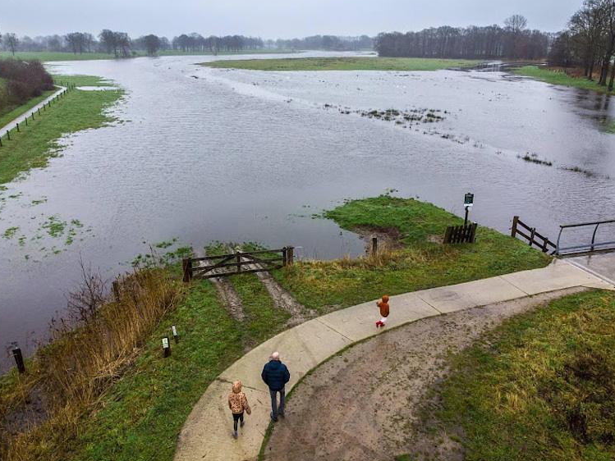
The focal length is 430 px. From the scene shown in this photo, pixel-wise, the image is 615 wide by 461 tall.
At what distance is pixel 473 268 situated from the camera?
57.5 ft

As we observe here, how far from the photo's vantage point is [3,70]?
74.1m

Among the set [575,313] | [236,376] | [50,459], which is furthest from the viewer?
[575,313]

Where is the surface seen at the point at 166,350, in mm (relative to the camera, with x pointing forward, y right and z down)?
(12316, -4031, 3438)

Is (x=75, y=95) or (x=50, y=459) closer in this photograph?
(x=50, y=459)

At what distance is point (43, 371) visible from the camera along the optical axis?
12.6 m

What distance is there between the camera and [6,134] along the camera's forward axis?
40582 mm

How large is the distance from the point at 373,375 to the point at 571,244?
49.9ft

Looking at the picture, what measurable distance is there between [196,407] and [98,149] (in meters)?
33.3

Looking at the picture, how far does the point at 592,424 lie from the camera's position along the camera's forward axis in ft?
32.0

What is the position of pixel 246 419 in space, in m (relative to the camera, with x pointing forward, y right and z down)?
(9.97, -1.41, 4.38)

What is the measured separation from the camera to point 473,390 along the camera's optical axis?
429 inches

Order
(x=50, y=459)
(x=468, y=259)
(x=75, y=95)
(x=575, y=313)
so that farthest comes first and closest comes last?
(x=75, y=95)
(x=468, y=259)
(x=575, y=313)
(x=50, y=459)

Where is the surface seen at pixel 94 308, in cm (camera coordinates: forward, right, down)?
(1520, -751, 274)

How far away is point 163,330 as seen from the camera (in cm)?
1390

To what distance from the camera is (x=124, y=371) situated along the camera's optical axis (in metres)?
12.1

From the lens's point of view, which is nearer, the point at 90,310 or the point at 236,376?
the point at 236,376

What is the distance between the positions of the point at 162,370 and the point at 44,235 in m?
13.7

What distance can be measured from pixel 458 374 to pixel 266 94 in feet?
226

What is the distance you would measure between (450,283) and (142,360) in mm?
11070

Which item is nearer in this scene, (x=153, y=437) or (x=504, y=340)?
(x=153, y=437)

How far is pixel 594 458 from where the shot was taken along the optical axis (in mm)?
8943

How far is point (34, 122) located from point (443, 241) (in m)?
46.6
